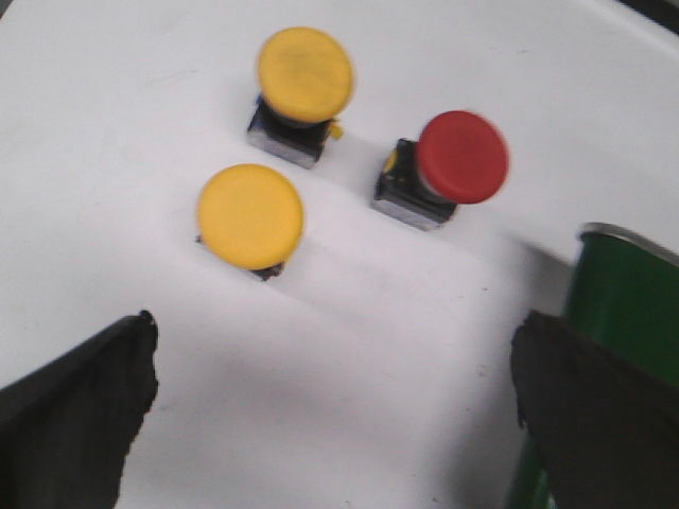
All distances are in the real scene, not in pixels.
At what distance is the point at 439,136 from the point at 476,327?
11.5 cm

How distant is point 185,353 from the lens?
240 millimetres

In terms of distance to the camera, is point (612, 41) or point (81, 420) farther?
point (612, 41)

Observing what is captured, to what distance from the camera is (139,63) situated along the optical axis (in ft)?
0.85

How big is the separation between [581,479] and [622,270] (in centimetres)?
15.5

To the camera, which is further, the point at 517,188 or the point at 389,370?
the point at 517,188

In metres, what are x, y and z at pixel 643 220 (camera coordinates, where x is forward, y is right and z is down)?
(0.302, 0.174, -0.006)

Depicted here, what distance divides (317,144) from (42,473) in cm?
18.4

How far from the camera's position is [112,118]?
0.824 ft

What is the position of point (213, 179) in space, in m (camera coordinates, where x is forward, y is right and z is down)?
(0.183, -0.044, -0.018)

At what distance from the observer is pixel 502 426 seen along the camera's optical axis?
0.27 meters

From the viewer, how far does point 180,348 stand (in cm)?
24.0

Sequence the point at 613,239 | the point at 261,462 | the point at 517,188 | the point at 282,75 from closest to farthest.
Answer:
1. the point at 282,75
2. the point at 613,239
3. the point at 261,462
4. the point at 517,188

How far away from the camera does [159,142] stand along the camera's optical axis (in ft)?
0.83

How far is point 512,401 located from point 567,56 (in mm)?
201

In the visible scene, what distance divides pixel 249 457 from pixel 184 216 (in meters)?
0.12

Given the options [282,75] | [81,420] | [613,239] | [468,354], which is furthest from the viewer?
[468,354]

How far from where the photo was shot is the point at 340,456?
9.69 inches

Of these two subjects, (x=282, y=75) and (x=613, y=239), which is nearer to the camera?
(x=282, y=75)

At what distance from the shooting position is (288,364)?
249 millimetres

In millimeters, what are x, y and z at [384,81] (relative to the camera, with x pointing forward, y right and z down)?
(284, 24, -82)

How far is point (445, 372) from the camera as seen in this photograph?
0.864 ft

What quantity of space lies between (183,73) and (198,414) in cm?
16.5
